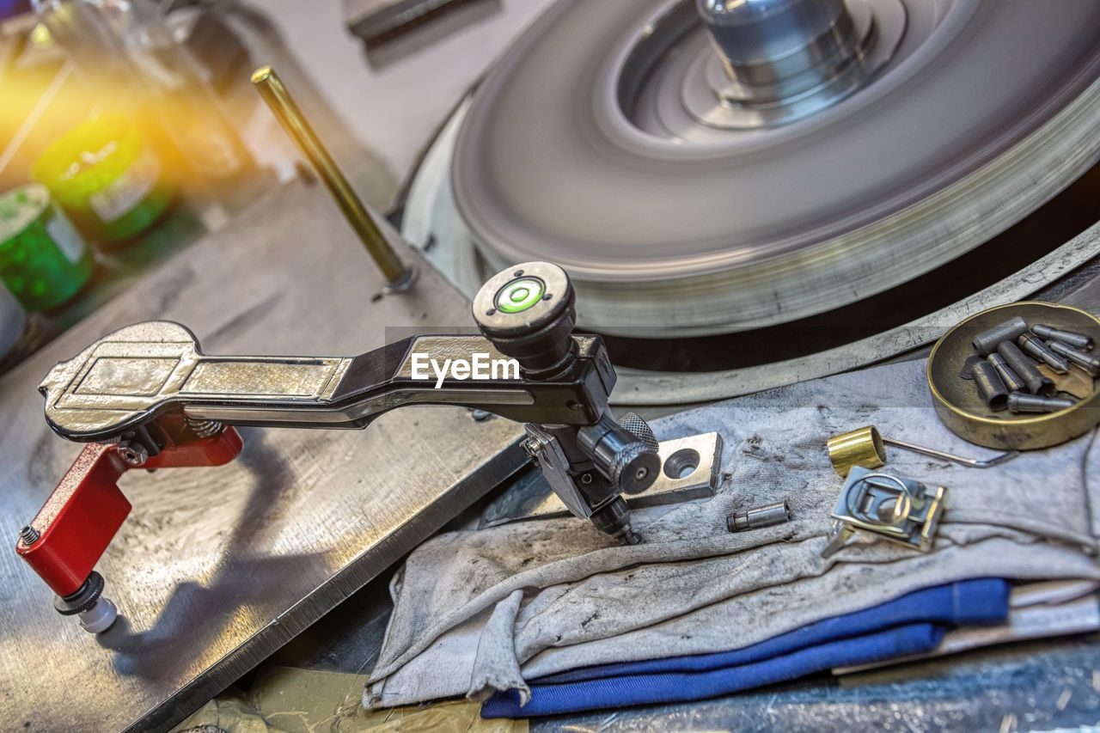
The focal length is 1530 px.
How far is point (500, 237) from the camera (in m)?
0.659
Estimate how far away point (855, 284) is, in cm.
57.5
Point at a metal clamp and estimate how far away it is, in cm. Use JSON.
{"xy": [886, 510], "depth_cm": 48.8}
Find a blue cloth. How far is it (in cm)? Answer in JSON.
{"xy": [768, 657], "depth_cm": 49.1}
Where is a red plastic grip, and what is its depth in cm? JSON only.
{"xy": [103, 504], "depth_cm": 58.2}
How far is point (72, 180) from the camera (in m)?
0.818
